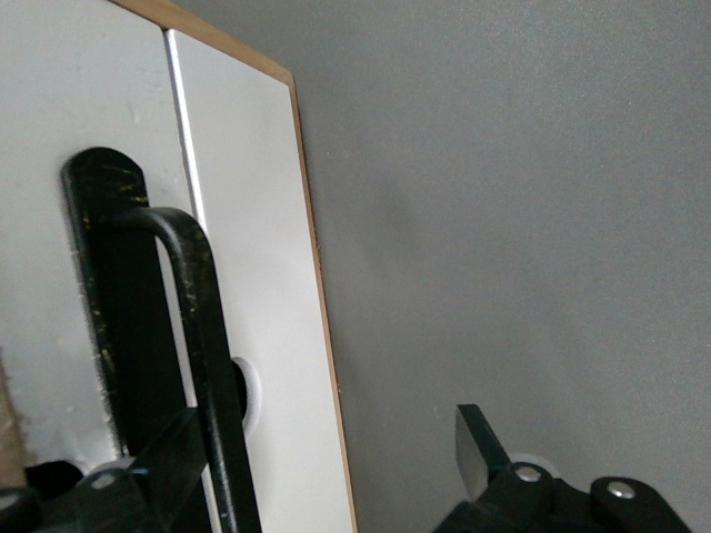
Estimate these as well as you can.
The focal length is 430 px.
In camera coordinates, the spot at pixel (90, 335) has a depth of 13.5 cm.
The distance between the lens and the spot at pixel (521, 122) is 23.8 cm.
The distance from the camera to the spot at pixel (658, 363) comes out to 23.5 cm.
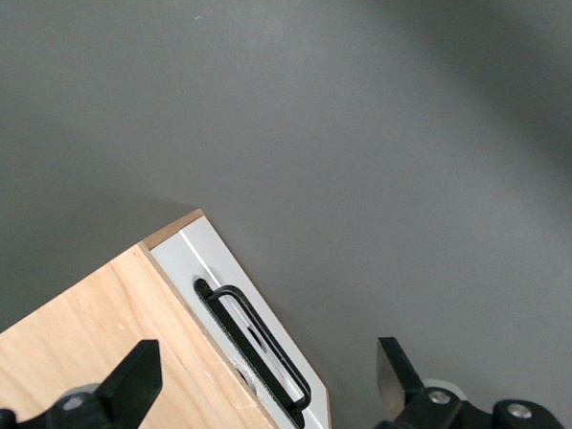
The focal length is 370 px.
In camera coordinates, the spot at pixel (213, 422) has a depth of 35.1 cm.
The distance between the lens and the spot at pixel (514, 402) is 10.0 cm.
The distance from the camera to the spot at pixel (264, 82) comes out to 50.5 cm.
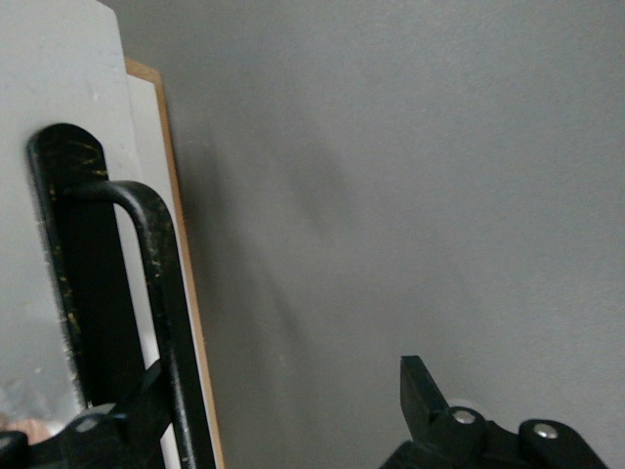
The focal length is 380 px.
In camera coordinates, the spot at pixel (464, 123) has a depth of 23.6 cm.
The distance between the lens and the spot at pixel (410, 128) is 24.5 cm.
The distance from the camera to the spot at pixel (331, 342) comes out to 28.7 cm.
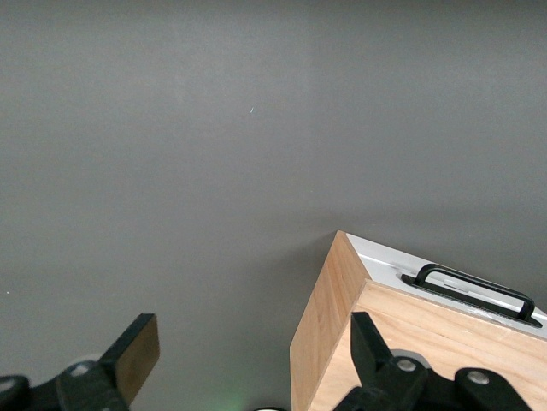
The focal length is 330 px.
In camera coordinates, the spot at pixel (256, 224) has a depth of 59.6 cm.
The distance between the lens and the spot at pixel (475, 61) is 51.9 cm.
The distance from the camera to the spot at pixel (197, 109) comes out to 54.4 cm.
